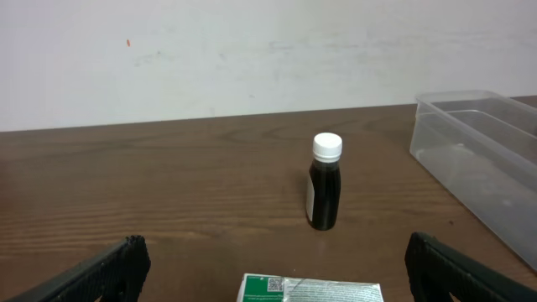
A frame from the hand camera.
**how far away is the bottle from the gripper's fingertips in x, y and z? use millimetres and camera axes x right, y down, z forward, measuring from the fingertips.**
59, -5, 195

